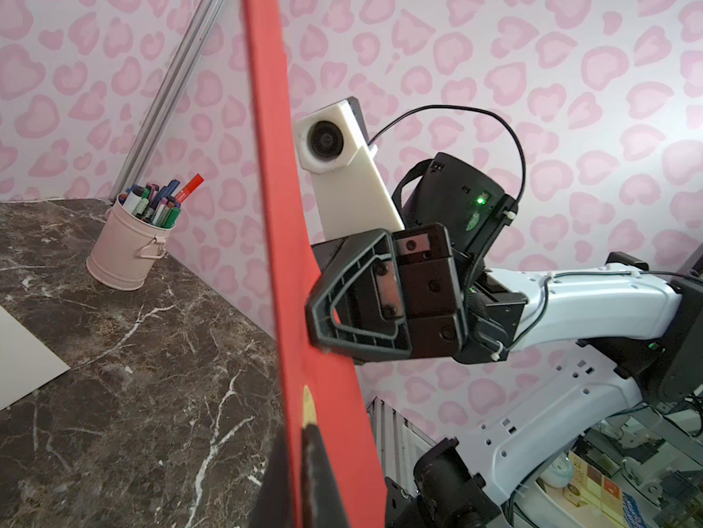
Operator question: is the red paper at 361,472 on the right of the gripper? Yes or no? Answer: Yes
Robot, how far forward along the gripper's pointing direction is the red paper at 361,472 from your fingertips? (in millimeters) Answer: 26 mm in the pointing direction.
